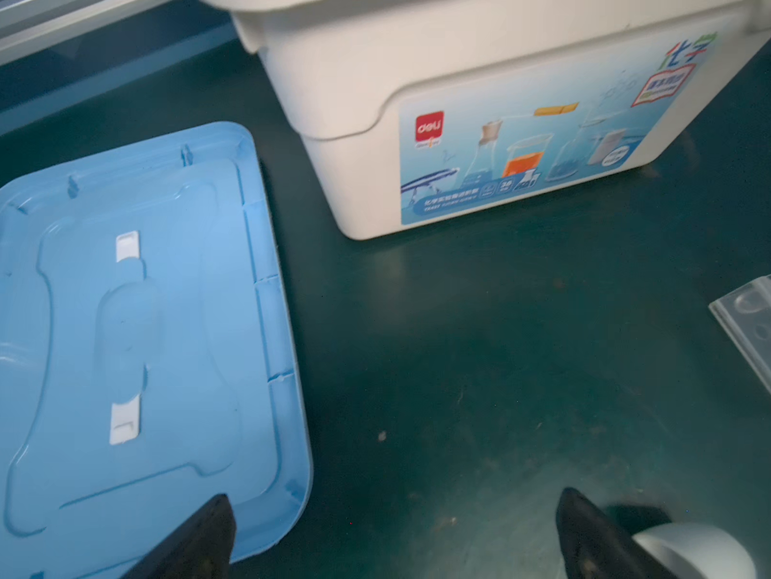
Question: Would a small rightward step of the gripper, as seen by the wrist camera, shrink its side-to-side gap to the blue lid at pixel (126,351)?
Answer: No.

Question: If the gripper moved right, as seen from its wrist camera, would that carry it toward the blue lid at pixel (126,351)?
Answer: No.

